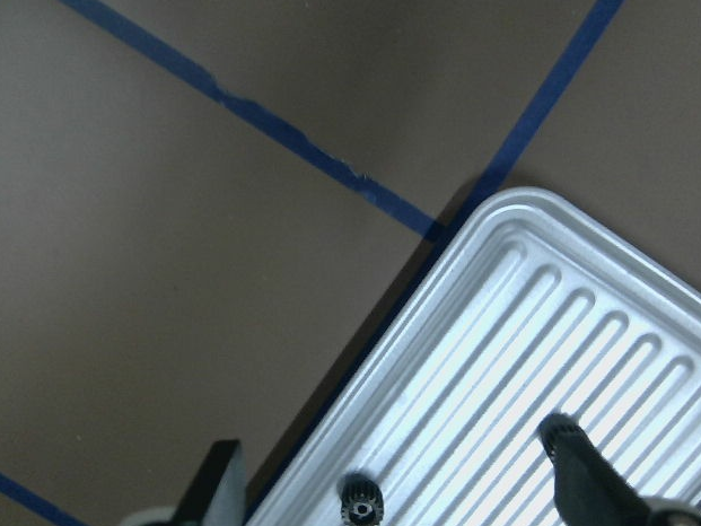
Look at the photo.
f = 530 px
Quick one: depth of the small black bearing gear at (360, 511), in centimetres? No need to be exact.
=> approximately 27 cm
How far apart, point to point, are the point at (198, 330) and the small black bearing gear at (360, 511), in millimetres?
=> approximately 124 mm
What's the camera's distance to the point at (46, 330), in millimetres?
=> approximately 269 mm
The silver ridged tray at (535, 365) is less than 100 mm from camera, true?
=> no
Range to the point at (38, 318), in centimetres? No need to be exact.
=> approximately 27 cm
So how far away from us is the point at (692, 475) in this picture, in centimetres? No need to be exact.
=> approximately 26 cm
